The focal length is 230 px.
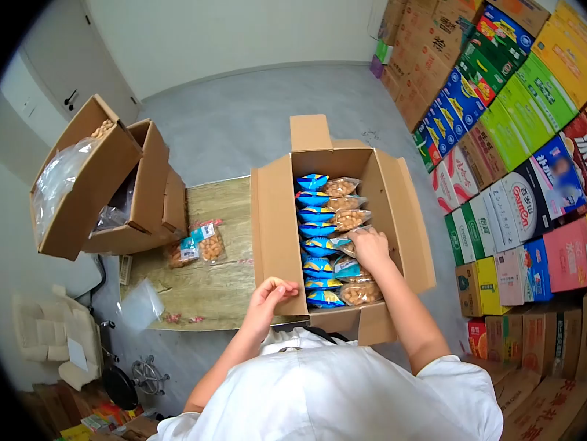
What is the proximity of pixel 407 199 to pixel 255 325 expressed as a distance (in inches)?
19.49

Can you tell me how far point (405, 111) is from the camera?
5.673ft

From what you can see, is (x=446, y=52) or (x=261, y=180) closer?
(x=261, y=180)

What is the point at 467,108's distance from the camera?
1.039m

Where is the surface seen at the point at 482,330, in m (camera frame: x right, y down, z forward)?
(1.278, 0.766, 0.999)

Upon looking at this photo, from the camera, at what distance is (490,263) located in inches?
39.58

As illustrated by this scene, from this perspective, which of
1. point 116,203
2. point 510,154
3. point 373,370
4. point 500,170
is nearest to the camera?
point 373,370

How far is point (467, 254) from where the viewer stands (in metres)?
1.242

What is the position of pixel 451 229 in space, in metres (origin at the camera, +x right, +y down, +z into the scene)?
(1.190, 0.064, 1.397)

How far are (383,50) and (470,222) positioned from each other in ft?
6.170

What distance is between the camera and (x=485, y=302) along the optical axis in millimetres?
1008

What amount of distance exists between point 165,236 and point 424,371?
73.9 cm

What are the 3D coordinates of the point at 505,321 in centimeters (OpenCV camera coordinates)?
(127.1, 62.5, 80.1)

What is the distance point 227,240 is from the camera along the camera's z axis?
2.576ft

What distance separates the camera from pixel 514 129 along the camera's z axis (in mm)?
678

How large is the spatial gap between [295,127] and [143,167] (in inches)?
17.08

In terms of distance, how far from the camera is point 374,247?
480mm

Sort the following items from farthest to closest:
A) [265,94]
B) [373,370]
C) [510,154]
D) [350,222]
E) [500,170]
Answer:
1. [265,94]
2. [500,170]
3. [510,154]
4. [350,222]
5. [373,370]

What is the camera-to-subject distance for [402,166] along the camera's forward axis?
0.617 metres

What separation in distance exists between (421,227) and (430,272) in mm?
125

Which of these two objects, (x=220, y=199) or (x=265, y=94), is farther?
(x=265, y=94)

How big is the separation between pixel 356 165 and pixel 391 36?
196.3 centimetres

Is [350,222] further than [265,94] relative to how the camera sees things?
No
